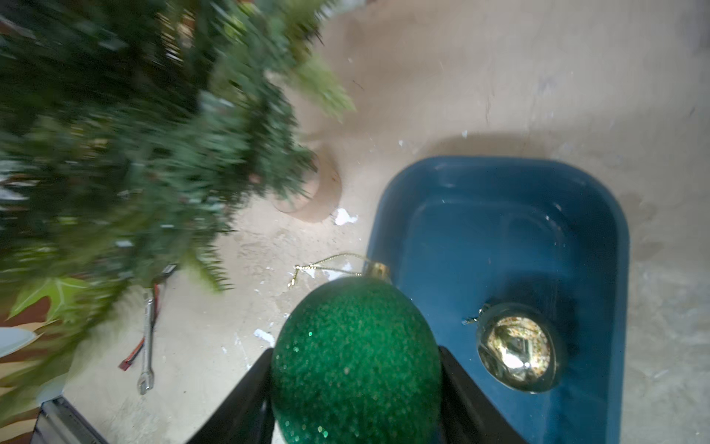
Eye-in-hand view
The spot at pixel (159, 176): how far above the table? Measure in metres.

Its height is 0.211 m.

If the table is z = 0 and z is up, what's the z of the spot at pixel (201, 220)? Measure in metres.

It's 0.194 m up.

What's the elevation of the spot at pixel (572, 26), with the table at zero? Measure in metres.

It's 0.000 m up.

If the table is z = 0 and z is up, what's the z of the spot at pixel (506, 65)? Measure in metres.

Its height is 0.000 m.

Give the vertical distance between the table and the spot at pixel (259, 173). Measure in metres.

Its height is 0.182 m.

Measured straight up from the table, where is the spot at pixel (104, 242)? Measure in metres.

Its height is 0.214 m.

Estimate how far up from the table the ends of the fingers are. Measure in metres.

The tips are 0.173 m up.

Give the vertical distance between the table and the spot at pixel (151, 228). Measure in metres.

Its height is 0.204 m.

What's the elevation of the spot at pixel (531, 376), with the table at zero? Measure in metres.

Its height is 0.049 m.

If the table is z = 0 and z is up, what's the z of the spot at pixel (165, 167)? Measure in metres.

It's 0.211 m up.

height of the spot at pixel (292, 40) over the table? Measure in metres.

Its height is 0.197 m.

